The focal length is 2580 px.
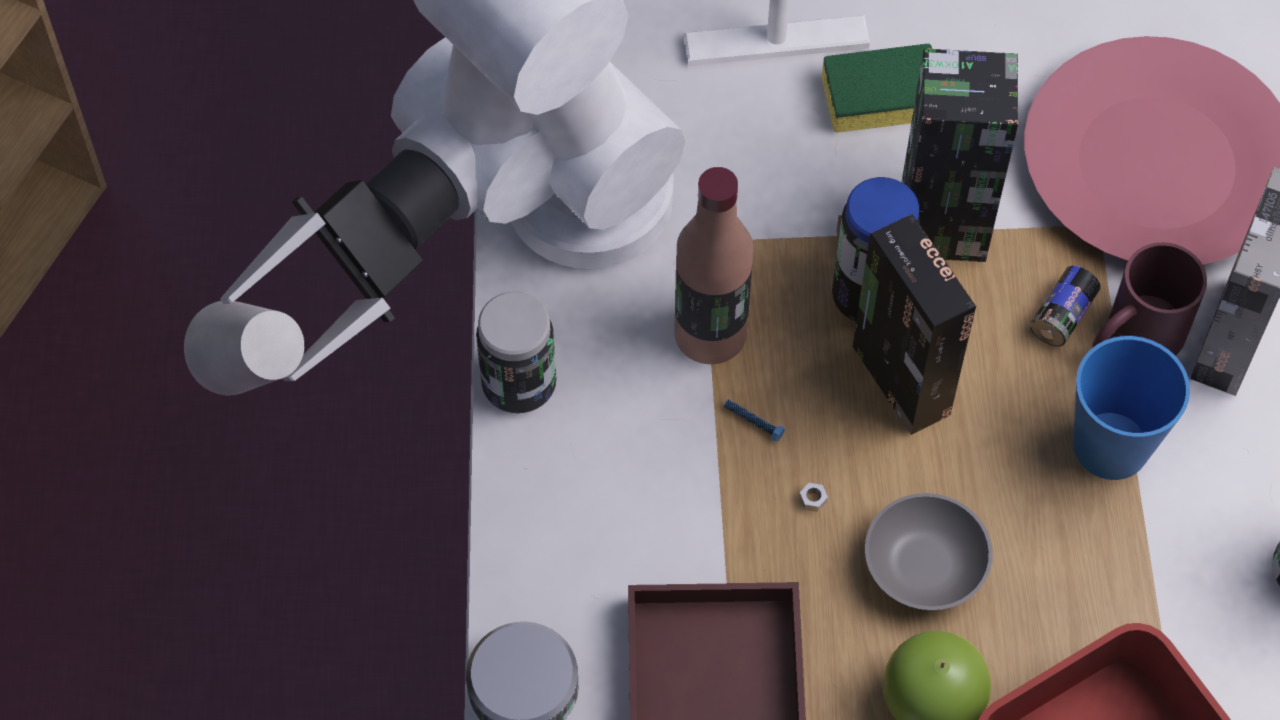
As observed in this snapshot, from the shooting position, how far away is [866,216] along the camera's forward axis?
2.019 metres

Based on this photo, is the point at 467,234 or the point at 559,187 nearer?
the point at 559,187

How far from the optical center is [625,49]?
226.5 centimetres

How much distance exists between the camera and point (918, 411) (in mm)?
2051

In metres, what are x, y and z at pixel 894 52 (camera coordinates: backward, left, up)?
(-2.227, -0.220, 0.265)

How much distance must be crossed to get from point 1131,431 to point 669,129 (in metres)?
0.445

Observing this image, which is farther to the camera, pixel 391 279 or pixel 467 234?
pixel 467 234

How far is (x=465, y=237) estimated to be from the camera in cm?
313.1

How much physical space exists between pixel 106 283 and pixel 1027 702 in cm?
152.9

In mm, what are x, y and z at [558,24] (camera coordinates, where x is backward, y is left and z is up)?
(-1814, 57, 236)

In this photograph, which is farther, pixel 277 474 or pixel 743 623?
pixel 277 474

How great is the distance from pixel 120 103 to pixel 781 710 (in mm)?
1575

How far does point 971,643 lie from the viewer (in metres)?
1.946

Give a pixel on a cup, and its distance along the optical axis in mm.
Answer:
(1126, 402), 2076 mm

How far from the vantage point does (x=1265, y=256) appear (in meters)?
1.961

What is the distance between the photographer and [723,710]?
6.472 feet

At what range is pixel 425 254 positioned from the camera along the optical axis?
10.235 feet

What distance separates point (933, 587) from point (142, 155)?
150.3 cm
